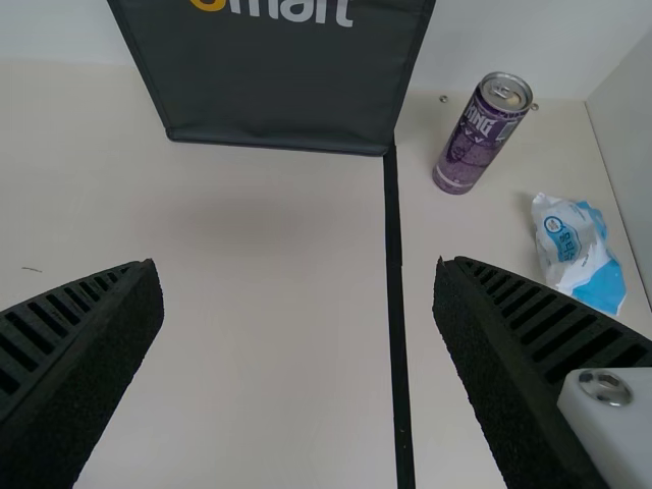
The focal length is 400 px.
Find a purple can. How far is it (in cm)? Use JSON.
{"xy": [501, 101], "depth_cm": 39.8}
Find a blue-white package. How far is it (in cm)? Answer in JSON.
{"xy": [581, 267], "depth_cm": 43.0}
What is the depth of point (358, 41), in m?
0.390
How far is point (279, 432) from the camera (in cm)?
39.2
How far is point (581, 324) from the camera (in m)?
0.079
